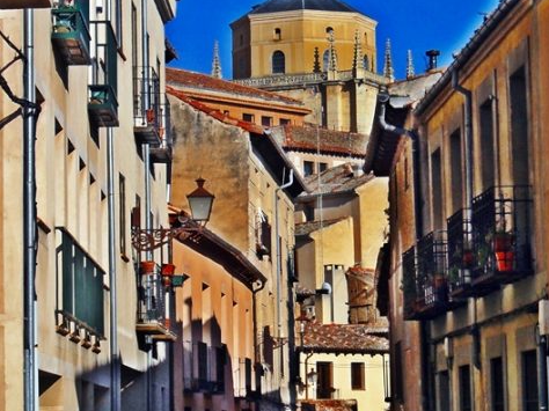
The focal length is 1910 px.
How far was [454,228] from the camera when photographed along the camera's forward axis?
24.1 m

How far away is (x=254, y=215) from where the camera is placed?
49.0 metres

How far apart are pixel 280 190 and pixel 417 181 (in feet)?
91.4

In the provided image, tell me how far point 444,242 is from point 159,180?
302 inches

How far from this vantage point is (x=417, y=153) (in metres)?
29.9

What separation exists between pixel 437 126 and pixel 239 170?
19.4 metres

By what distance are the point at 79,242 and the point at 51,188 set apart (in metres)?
3.39

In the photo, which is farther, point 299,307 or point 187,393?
point 299,307

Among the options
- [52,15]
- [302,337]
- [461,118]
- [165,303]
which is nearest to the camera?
[52,15]

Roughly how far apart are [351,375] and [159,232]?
5172 cm

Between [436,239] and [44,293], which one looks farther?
[436,239]

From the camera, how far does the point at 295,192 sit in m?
61.8

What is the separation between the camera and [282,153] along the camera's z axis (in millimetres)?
52924

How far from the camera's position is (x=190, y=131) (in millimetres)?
47497

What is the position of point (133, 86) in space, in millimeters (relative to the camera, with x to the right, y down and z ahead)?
(-2016, -1709, 27325)

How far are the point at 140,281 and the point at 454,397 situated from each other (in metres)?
4.80

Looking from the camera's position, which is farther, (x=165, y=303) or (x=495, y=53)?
(x=165, y=303)

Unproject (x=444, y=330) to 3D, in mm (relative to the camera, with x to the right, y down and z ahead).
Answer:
(2494, 1838, 28124)

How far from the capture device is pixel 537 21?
20.5m

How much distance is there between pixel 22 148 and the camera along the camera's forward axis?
609 inches

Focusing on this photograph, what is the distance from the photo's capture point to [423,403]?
98.3 ft

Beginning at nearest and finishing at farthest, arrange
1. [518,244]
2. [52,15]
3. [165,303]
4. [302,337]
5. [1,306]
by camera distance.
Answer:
[1,306] → [52,15] → [518,244] → [165,303] → [302,337]

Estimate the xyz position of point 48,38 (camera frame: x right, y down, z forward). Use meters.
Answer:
(-2.10, -1.55, 17.69)
